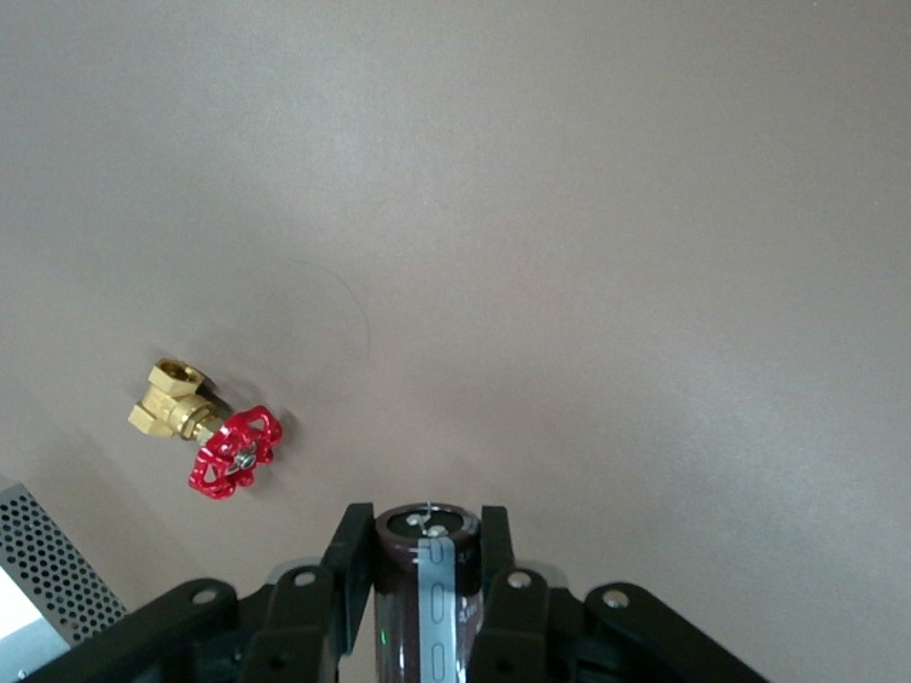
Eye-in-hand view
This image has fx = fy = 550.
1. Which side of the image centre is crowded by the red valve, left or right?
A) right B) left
B
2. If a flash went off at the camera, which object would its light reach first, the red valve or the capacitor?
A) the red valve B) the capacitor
B
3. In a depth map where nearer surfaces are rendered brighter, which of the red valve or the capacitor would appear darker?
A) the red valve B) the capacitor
A
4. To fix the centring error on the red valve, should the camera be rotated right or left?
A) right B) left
B
